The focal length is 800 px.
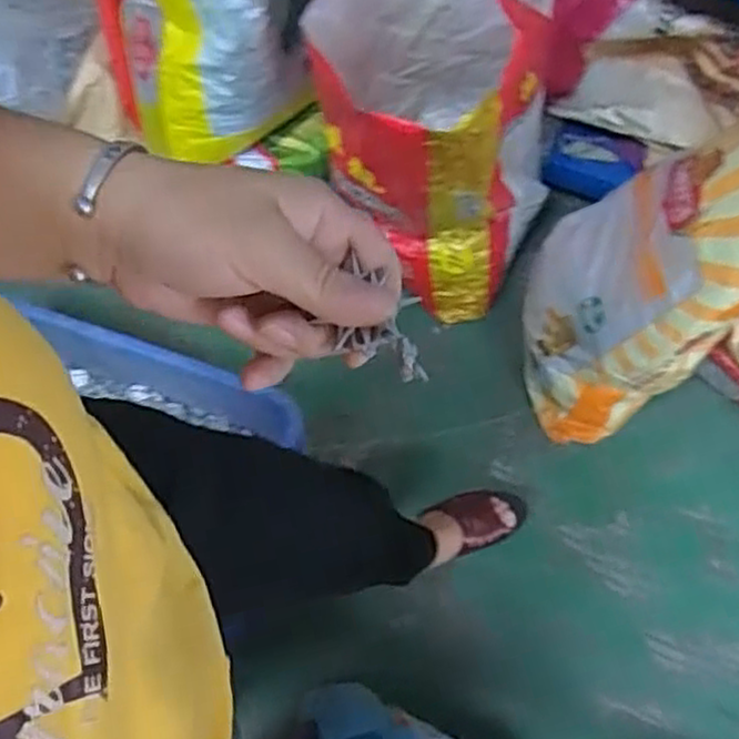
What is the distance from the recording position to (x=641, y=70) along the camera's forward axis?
120.3 centimetres

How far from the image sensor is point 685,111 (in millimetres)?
1213

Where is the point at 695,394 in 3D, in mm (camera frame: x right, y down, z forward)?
(538, 43, 1302)

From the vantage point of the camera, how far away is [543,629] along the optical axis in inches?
46.54

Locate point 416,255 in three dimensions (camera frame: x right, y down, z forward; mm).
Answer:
(76, -179, 1279)

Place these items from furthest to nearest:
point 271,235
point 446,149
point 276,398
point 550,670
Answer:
point 550,670 > point 276,398 > point 446,149 > point 271,235

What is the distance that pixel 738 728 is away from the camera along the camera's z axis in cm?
110.5

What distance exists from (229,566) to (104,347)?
422 millimetres

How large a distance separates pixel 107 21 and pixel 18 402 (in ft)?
3.896

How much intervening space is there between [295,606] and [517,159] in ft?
2.401

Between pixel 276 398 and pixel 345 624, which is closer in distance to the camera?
pixel 276 398

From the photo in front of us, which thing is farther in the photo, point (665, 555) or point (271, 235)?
point (665, 555)

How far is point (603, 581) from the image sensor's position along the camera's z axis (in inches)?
46.95

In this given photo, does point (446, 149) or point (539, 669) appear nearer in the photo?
point (446, 149)

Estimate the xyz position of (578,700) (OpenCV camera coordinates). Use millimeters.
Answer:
(307, 487, 1141)

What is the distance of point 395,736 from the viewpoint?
967 mm

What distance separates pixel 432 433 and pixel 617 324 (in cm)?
36.6

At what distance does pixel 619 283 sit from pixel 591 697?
600 millimetres

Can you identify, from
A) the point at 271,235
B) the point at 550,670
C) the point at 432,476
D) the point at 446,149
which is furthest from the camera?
the point at 432,476

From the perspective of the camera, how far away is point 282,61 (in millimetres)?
1090

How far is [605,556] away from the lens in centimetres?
120.2

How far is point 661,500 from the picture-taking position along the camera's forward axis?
3.990 ft

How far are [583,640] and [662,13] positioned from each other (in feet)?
2.908
